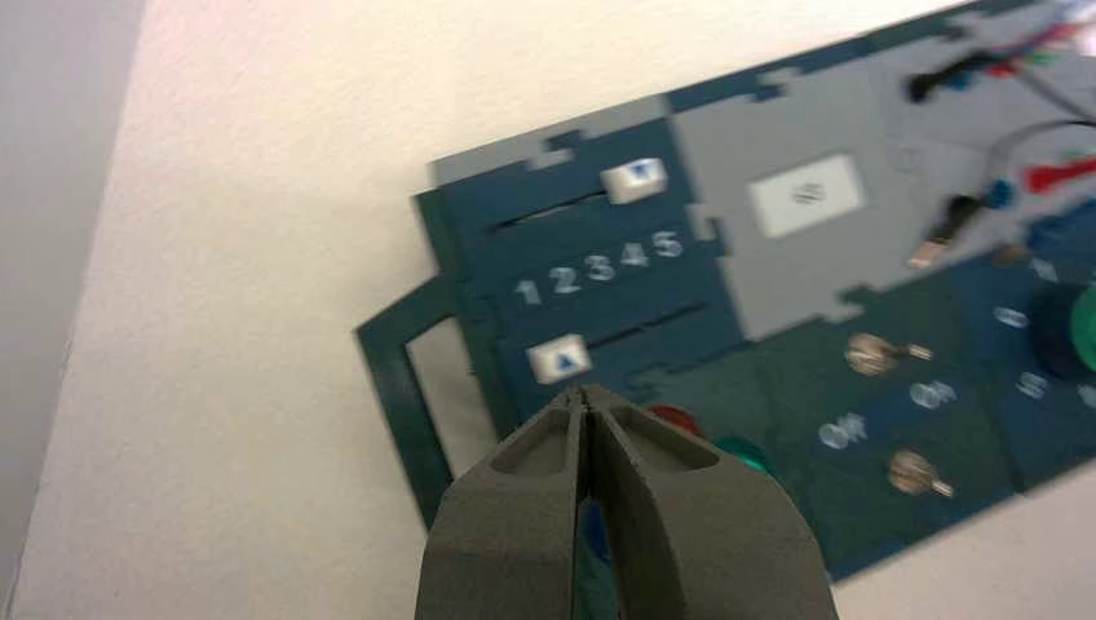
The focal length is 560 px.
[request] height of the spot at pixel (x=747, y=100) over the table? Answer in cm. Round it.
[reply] 9cm
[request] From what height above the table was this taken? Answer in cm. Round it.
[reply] 31cm
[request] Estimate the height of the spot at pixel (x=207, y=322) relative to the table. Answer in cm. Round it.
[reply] 0cm
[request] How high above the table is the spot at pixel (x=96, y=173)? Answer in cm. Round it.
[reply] 0cm
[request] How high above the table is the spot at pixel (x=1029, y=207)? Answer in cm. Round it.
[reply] 9cm
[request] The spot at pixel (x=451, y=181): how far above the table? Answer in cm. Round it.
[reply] 9cm
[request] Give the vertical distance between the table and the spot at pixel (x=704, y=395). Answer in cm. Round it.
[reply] 9cm
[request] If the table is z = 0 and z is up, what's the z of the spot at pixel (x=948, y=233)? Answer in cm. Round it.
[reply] 9cm
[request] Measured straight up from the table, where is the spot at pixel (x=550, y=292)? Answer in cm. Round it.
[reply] 9cm
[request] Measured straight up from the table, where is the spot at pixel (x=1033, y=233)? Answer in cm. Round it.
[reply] 9cm
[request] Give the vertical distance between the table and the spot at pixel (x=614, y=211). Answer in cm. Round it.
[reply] 9cm
